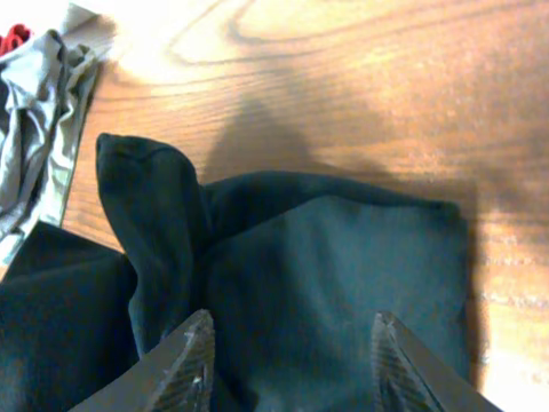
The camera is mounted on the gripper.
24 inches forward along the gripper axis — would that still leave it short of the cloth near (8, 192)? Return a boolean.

False

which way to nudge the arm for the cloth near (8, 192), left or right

To line up with the cloth near (8, 192), the gripper must shift left.

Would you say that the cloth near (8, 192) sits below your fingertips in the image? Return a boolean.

False.

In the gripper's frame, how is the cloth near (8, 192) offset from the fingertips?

Measured from the fingertips in the tool frame, the cloth near (8, 192) lies 12.4 inches left, 3.3 inches down and 11.8 inches forward.

